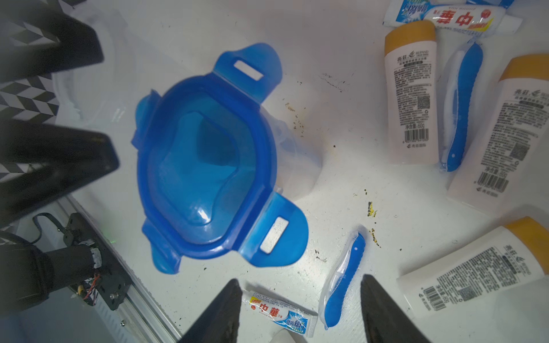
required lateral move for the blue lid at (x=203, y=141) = left
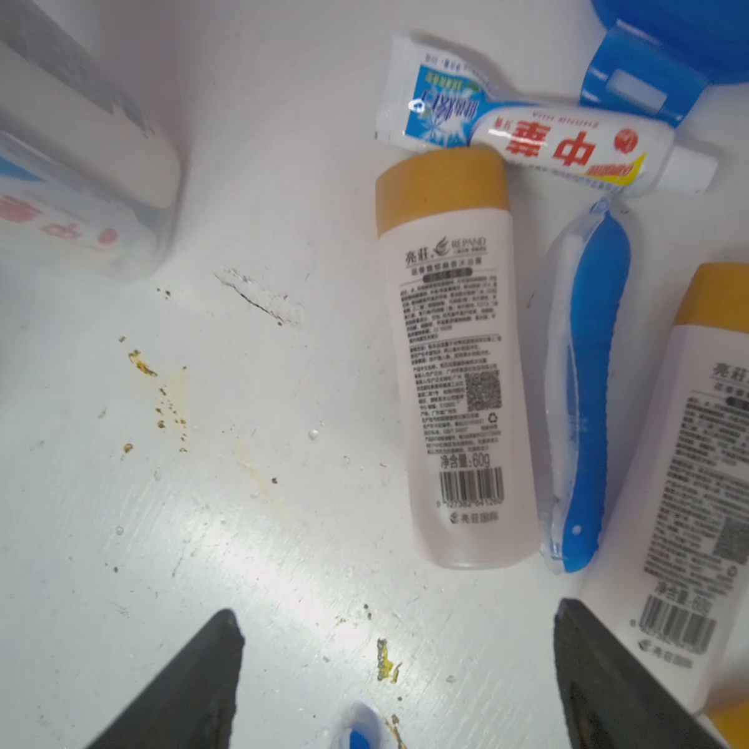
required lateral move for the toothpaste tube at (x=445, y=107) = right
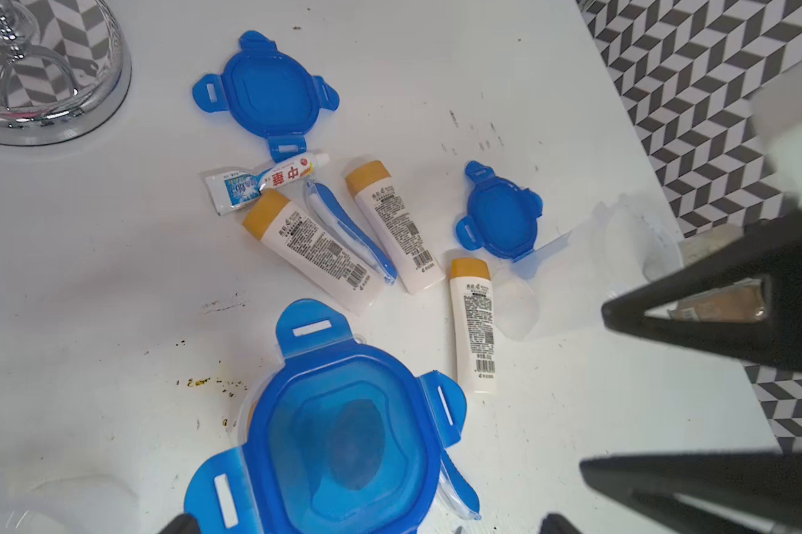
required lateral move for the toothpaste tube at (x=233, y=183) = left
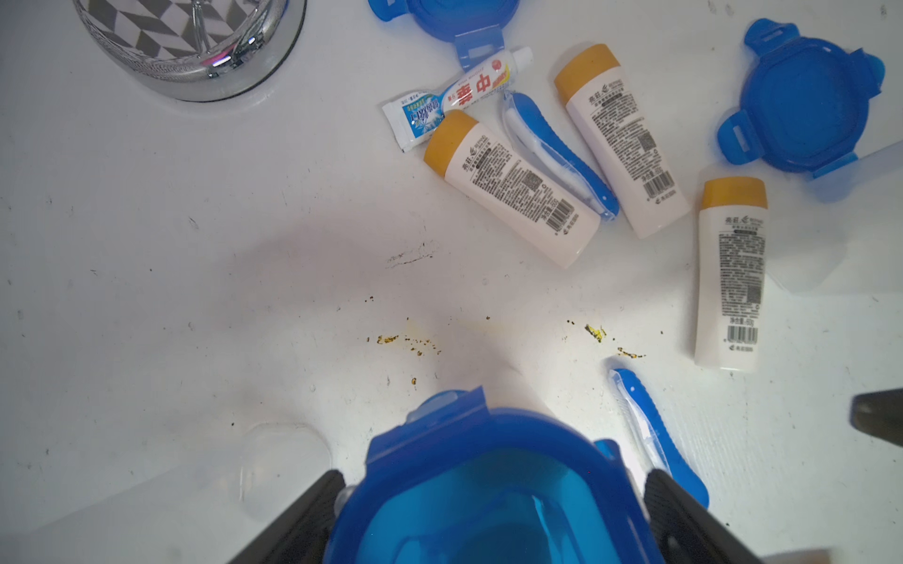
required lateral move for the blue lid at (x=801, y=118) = right
